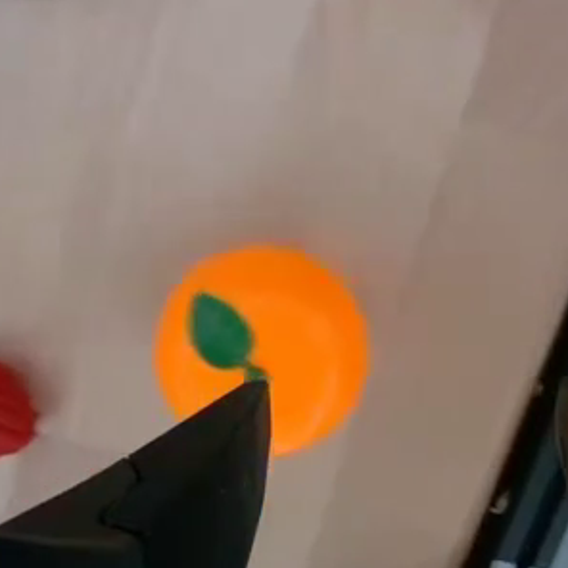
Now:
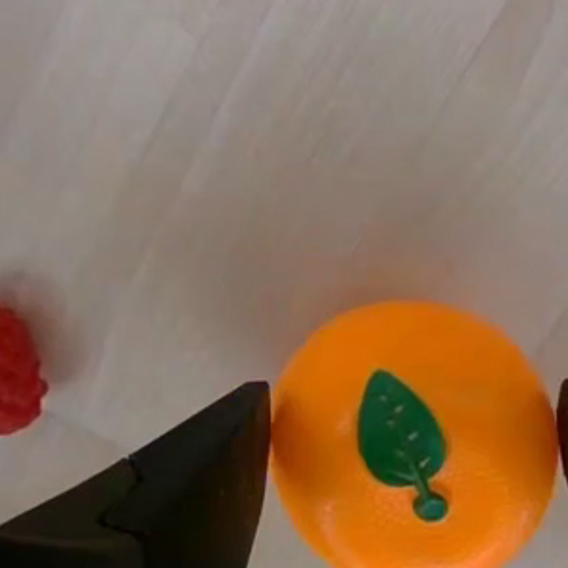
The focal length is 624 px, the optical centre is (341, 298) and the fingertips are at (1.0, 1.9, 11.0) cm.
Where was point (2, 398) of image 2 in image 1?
[5, 426]
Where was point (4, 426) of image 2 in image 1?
[11, 447]
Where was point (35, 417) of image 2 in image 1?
[32, 437]
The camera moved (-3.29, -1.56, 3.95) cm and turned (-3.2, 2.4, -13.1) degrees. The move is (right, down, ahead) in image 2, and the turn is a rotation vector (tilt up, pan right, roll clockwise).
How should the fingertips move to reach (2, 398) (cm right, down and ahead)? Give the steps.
Same point in image 1: (5, 426)
Lens distortion: small
With the camera's turn undone = (5, 426) rotated by (3.2, -2.4, 13.1) degrees = (-44, 309)
Parallax in y = 309 - 398 = -89 px
Pixels from centre = 309 - 298 = 11 px
Depth = (focal length · move down - pixels from centre · move ahead) / parallax = (624 · (-1.56) - 11 · 3.95) / (-89) = (-973.44 - 43.45) / (-89) = -1016.89 / (-89) = 11.4 cm
Right of the camera = (x - centre x) · depth / focal length = (2 - 341) · 11.4 / 624 = -6.2 cm
Down from the camera = (y - centre y) · depth / focal length = (398 - 298) · 11.4 / 624 = 1.8 cm
From the fingertips = (right, down, depth) - fingertips = (-6.2, 1.8, 11.4) - (1.0, 1.9, 11.0) = (-7.2, -0.1, 0.4) cm
If I closed now, would that point be between the fingertips? no
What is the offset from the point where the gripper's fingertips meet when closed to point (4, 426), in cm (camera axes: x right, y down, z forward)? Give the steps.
Same point in image 1: (11, 447)
Lens distortion: small
With the camera's turn undone = (11, 447) rotated by (3.2, -2.4, 13.1) degrees = (-42, 332)
Parallax in y = 332 - 426 = -94 px
Pixels from centre = 332 - 298 = 34 px
Depth = (focal length · move down - pixels from centre · move ahead) / parallax = (624 · (-1.56) - 34 · 3.95) / (-94) = (-973.44 - 134.3) / (-94) = -1107.74 / (-94) = 11.8 cm
Right of the camera = (x - centre x) · depth / focal length = (4 - 341) · 11.8 / 624 = -6.4 cm
Down from the camera = (y - centre y) · depth / focal length = (426 - 298) · 11.8 / 624 = 2.4 cm
From the fingertips = (right, down, depth) - fingertips = (-6.4, 2.4, 11.8) - (1.0, 1.9, 11.0) = (-7.4, 0.5, 0.8) cm
If I closed now, would that point be between the fingertips? no
